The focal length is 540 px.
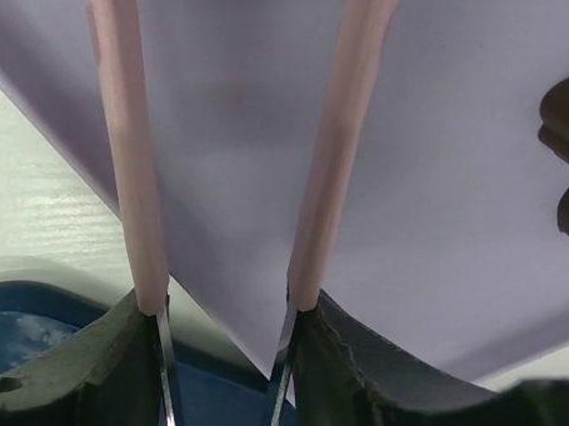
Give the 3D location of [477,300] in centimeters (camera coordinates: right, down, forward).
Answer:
(6.6, 3.1, 19.4)

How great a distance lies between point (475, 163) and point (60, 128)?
109 mm

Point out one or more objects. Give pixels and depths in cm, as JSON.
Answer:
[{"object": "tray", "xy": [457, 106], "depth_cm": 14.1}]

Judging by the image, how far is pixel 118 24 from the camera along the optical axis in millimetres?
77

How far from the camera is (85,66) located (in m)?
0.11

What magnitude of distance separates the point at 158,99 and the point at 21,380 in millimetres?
69

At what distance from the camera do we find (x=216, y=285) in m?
0.16

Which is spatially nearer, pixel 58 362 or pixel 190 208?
pixel 58 362

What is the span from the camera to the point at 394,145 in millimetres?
144

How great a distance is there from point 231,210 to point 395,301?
0.07m

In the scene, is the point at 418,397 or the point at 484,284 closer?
the point at 418,397

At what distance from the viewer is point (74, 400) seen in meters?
0.06

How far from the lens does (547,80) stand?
5.61 inches

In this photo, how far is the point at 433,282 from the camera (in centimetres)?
18.3

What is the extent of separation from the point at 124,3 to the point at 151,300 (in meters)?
0.06

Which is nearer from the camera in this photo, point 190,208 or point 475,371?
point 190,208

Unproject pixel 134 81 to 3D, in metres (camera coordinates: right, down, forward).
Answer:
(-0.024, -0.021, 0.084)

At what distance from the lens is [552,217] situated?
6.92 inches
